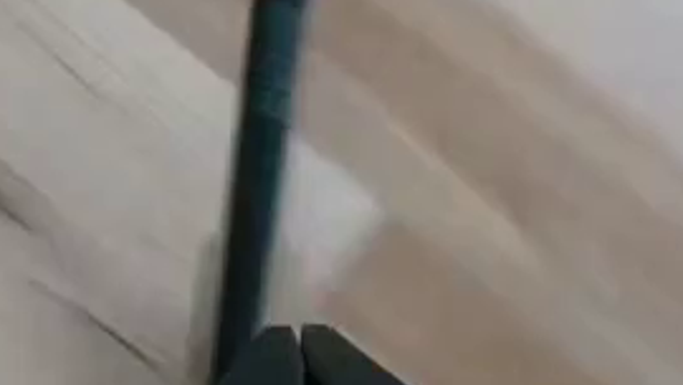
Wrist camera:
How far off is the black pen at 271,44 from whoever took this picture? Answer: The black pen at 271,44 sits about 18.5 cm away.
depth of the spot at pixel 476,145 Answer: Depth: 18.8 cm.
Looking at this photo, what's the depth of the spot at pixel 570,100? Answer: It's about 19.4 cm away.
